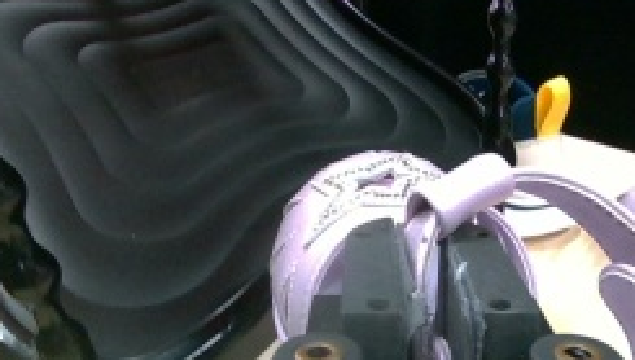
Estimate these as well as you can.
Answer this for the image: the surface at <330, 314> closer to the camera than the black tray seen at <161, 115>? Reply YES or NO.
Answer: YES
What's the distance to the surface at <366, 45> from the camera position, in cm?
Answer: Approximately 37.1 cm
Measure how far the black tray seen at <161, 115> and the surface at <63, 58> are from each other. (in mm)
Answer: Approximately 63 mm
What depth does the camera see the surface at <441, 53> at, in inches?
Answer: Approximately 68.3 in
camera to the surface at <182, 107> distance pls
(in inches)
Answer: Approximately 11.7 in
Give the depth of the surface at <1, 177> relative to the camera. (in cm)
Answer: Approximately 15.8 cm
